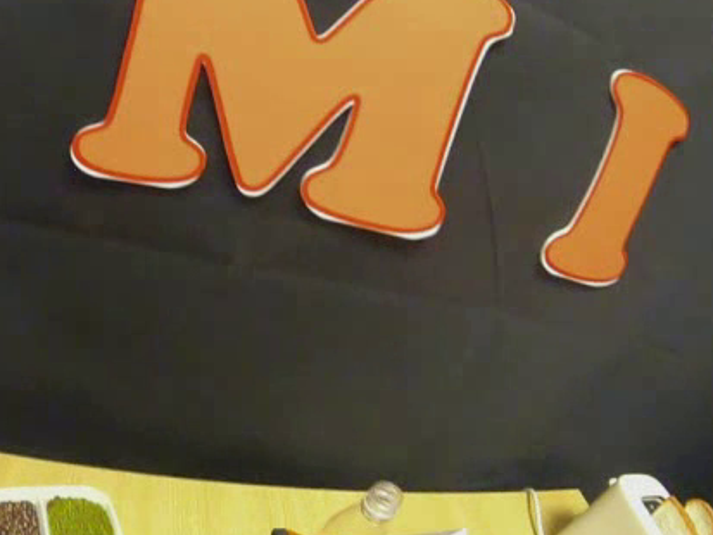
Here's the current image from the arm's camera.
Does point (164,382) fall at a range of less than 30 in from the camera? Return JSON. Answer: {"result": true}
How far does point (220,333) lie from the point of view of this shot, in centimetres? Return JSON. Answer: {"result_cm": 56.3}
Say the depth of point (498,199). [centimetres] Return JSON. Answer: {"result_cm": 57.2}
